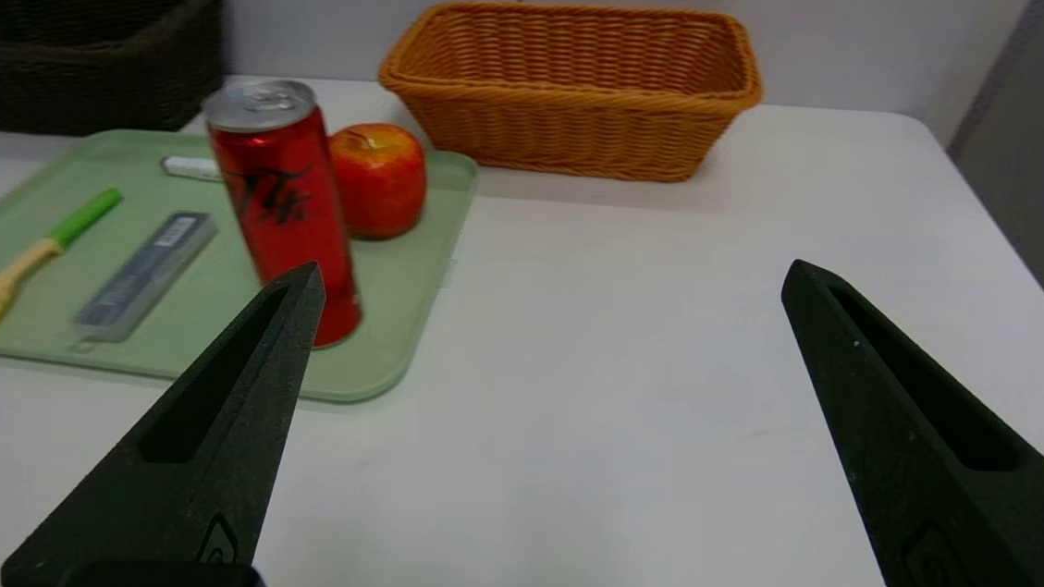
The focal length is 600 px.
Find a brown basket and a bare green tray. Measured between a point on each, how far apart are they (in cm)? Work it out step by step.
Brown basket: pixel (579, 91), depth ≈ 43.0 cm
Bare green tray: pixel (357, 368), depth ≈ 35.5 cm
Difference in the image plane ≈ 23.8 cm
Depth difference = 43.0 − 35.5 = 7.5 cm
Distance = √(difference in the image plane² + depth difference²) = √(23.8² + 7.5²) = 25.0 cm
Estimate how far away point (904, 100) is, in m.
0.566
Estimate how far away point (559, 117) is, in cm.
45.2
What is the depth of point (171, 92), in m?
0.555
